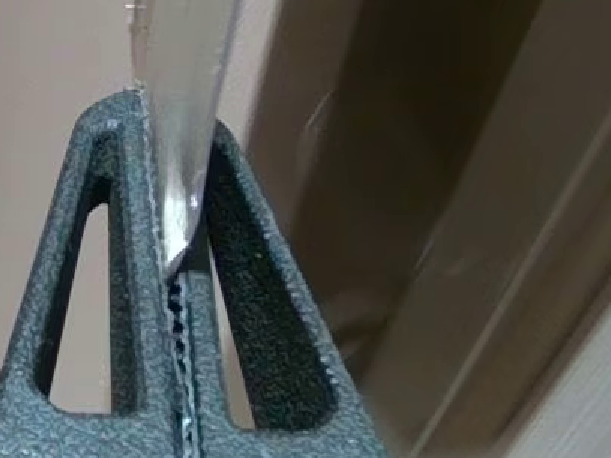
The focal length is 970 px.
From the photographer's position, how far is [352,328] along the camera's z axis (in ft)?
0.71

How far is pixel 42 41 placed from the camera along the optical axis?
0.32m

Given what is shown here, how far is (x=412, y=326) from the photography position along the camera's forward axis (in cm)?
20.7

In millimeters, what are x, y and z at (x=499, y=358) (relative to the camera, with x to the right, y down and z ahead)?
(35, 24, 201)

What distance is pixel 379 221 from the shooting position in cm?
20.2

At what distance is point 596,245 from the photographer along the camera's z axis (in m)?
0.18

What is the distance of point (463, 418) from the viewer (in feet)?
0.70

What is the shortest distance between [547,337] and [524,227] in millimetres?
25

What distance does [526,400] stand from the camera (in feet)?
0.68

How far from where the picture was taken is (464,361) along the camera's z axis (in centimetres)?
20.5

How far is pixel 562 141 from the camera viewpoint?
16.8cm

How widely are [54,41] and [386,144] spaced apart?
0.518 feet

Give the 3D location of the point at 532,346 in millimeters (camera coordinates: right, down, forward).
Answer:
(40, 21, 197)

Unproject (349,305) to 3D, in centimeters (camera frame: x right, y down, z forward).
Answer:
(0.8, 1.6, 21.5)
